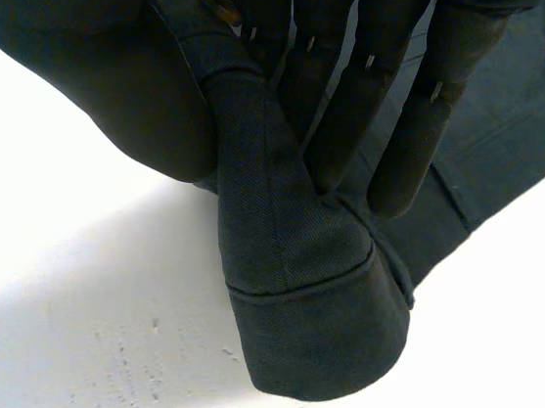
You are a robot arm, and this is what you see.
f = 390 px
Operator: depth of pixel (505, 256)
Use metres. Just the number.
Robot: 0.236
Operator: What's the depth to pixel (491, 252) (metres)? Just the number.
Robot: 0.234
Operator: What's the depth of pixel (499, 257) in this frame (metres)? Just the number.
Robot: 0.235
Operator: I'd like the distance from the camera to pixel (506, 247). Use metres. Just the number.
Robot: 0.237
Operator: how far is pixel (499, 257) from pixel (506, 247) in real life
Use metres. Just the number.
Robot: 0.009
